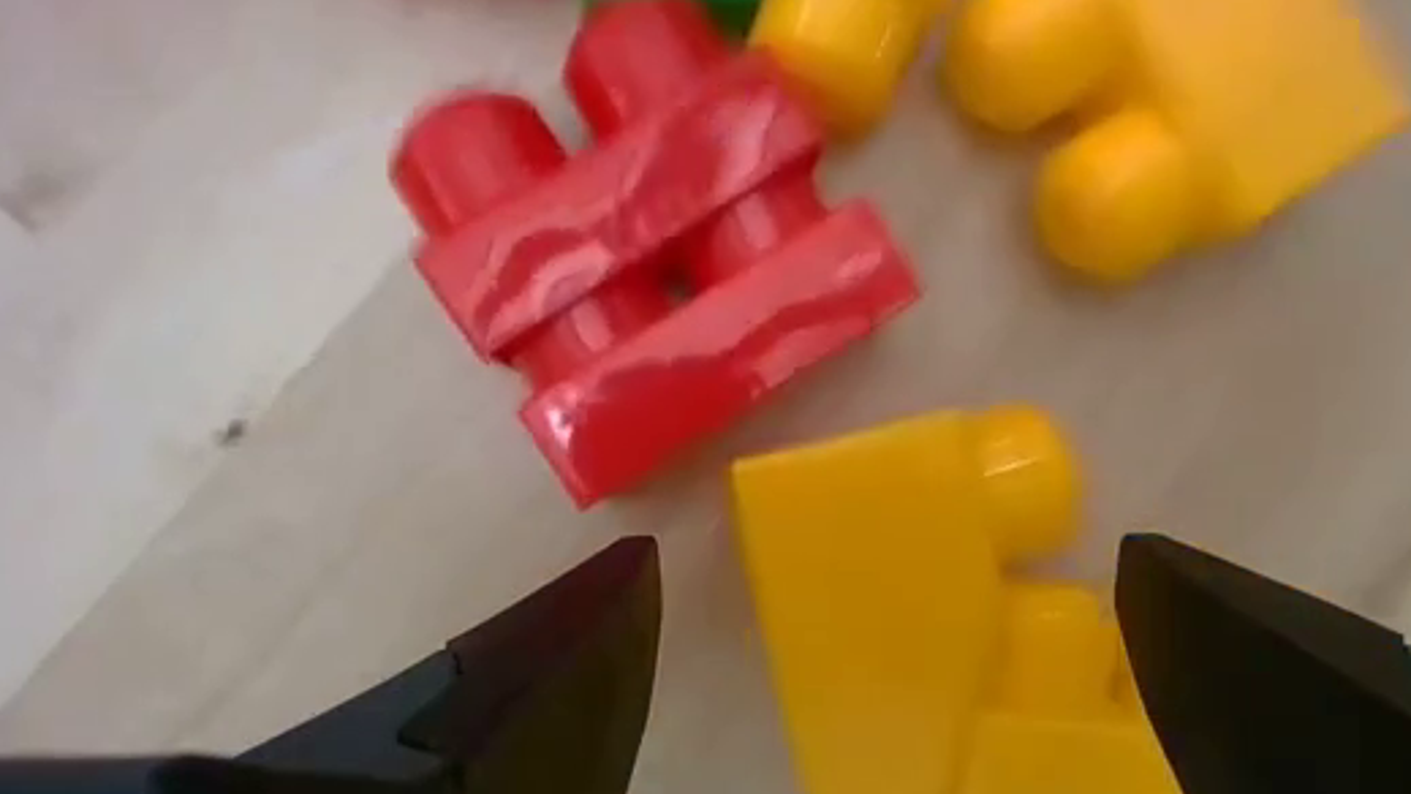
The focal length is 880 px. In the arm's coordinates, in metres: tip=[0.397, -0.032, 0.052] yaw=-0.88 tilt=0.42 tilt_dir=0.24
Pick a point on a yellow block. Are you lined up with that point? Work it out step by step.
Yellow block: at (906, 610)
Going straight down, the gripper lands at: (840, 562)
Gap right in the image ≈ 0.010 m
Gap up in the image ≈ -0.007 m
Image right, in the arm's axes = (cos(yaw), sin(yaw)) = (cos(-0.88), sin(-0.88)) = (0.637, -0.771)
Image up, in the arm's axes = (-sin(yaw), cos(yaw)) = (0.771, 0.637)
Move = gap right × image right + gap up × image up = 0.010 × (0.637, -0.771) + (-0.007) × (0.771, 0.637) = (0.001, -0.012) m
Goal = tip + move = (0.397, -0.032) + (0.001, -0.012) = (0.398, -0.044) m
Distance to move = √(0.001² + (-0.012)²) = 0.012 m
Lined up (within 0.02 m)? 0.012 < 0.02, so yes
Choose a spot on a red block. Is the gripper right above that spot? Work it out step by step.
Red block: at (648, 232)
Going straight down, the gripper lands at: (840, 562)
Gap right in the image ≈ -0.029 m
Gap up in the image ≈ 0.048 m
Image right, in the arm's axes = (cos(yaw), sin(yaw)) = (cos(-0.88), sin(-0.88)) = (0.637, -0.771)
Image up, in the arm's axes = (-sin(yaw), cos(yaw)) = (0.771, 0.637)
Move = gap right × image right + gap up × image up = -0.029 × (0.637, -0.771) + 0.048 × (0.771, 0.637) = (0.019, 0.053) m
Goal = tip + move = (0.397, -0.032) + (0.019, 0.053) = (0.416, 0.021) m
Distance to move = √(0.019² + 0.053²) = 0.056 m
Lined up (within 0.02 m)? 0.056 ≥ 0.02, so no
